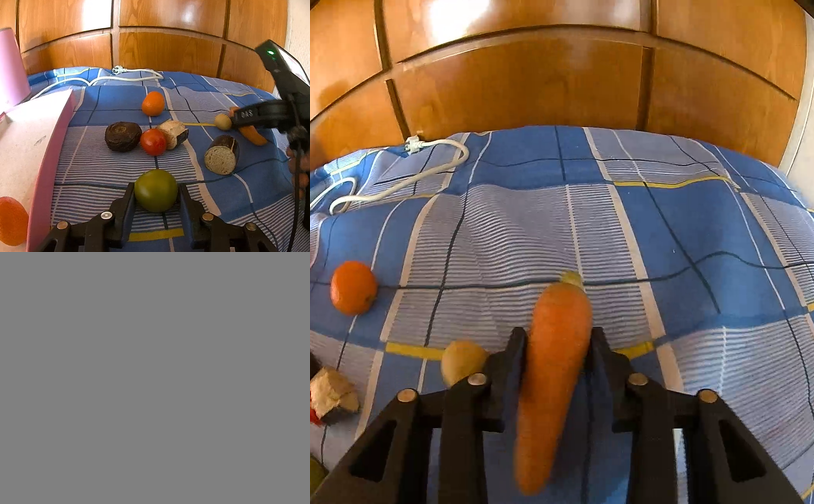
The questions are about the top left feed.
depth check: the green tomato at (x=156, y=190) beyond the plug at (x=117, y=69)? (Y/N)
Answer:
N
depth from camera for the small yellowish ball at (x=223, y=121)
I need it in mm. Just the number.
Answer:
209
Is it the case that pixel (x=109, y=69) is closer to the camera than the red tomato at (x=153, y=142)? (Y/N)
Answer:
N
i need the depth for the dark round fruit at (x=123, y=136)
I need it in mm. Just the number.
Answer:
151
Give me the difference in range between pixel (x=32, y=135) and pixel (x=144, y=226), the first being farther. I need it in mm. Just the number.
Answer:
77
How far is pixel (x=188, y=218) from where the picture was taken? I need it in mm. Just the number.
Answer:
70
